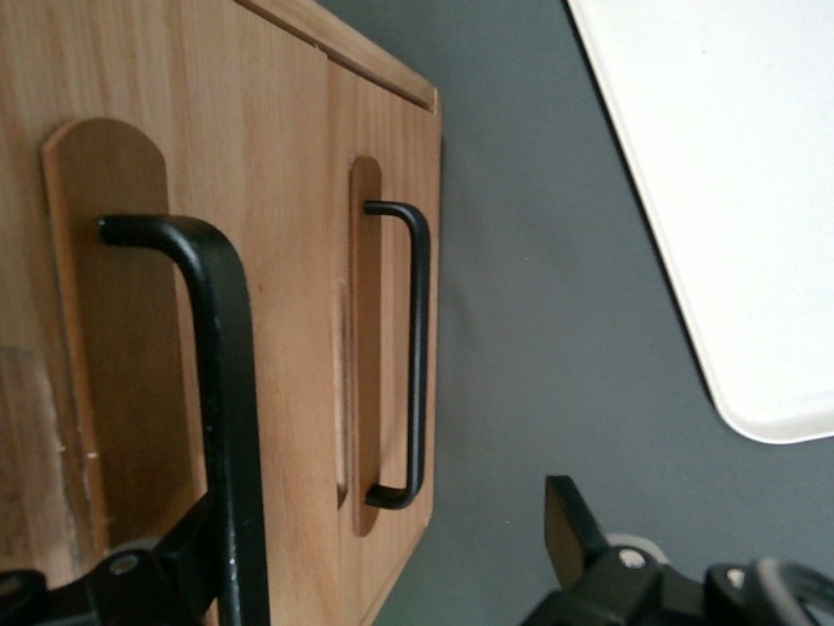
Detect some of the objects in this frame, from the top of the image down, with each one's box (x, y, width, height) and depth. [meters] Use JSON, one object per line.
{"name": "wooden cabinet", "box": [0, 0, 440, 625], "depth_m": 0.173}
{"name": "white tray", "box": [569, 0, 265, 443], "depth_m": 0.301}

